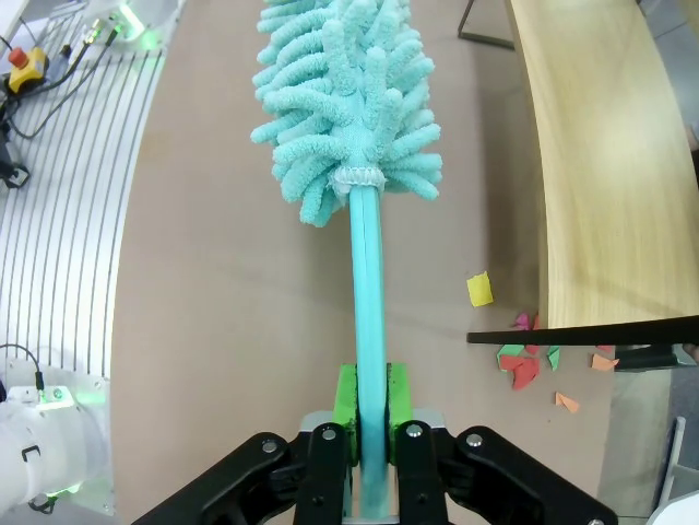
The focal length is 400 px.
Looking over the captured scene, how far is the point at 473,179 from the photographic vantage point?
425 millimetres

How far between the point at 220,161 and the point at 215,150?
0.053ft

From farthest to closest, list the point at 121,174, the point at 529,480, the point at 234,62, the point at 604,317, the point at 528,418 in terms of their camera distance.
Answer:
the point at 121,174, the point at 234,62, the point at 528,418, the point at 604,317, the point at 529,480

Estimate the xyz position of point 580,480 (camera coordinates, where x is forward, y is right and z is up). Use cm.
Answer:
(37.7, 28.7, -25.9)

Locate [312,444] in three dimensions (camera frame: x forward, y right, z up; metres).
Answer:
(0.101, -0.010, -0.048)

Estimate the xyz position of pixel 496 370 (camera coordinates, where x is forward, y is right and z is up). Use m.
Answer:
(0.395, 0.160, -0.107)

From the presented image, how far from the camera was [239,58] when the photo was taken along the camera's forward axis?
442 mm

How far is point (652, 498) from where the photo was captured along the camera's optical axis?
1.123 meters

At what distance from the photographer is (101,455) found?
0.480 meters

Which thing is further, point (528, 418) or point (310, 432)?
point (528, 418)

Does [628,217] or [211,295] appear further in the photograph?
[211,295]

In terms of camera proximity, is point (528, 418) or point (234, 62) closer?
point (528, 418)

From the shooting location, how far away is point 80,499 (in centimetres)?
47.3

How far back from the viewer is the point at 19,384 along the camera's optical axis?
494mm

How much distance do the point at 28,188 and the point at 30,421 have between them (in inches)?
16.94

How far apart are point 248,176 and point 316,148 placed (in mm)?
315

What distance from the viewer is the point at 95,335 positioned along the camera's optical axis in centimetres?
52.0

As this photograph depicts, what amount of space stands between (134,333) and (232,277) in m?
0.132

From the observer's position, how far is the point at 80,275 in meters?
0.533

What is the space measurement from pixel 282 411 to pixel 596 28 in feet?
1.684

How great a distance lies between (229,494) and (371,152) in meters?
0.111

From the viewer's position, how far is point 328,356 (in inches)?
15.53

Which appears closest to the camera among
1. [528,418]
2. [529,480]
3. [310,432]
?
[529,480]
